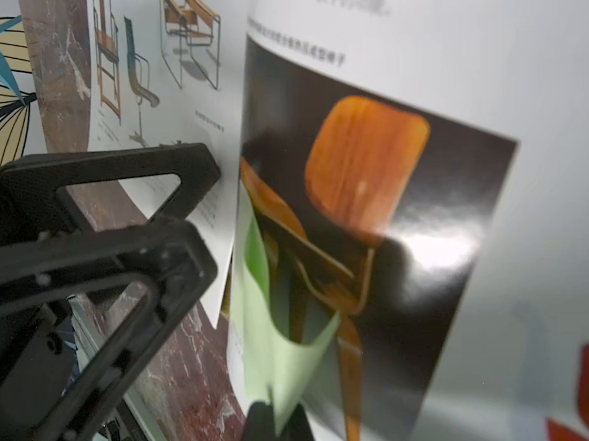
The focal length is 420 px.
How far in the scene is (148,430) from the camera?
35.4cm

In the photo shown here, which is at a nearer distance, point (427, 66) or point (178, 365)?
point (427, 66)

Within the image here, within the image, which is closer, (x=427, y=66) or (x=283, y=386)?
(x=427, y=66)

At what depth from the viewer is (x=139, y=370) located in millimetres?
97

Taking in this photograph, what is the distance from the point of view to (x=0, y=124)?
50.3cm

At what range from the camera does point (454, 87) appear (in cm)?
6.1

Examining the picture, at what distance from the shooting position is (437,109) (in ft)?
0.21

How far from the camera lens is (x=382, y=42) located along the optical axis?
6.7cm

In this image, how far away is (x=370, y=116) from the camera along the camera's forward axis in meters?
0.07

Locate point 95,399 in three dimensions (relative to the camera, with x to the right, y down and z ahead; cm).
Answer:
(-4.6, 3.8, 9.6)

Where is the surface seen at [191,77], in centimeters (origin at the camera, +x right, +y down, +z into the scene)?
(-3.9, -5.1, 15.2)

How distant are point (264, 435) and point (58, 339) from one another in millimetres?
100

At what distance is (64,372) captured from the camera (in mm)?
143

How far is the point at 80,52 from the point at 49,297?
263mm

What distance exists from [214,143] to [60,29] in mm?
261

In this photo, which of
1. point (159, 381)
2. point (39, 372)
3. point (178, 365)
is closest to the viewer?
point (39, 372)

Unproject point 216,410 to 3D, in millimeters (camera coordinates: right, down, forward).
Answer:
(-42, 92, 224)

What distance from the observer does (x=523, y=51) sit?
0.179 feet

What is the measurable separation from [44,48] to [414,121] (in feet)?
1.43

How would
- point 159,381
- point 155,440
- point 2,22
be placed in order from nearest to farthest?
point 159,381 < point 155,440 < point 2,22

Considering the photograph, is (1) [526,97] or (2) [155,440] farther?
(2) [155,440]

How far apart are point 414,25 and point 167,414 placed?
12.13 inches

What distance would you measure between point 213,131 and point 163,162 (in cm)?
2.1
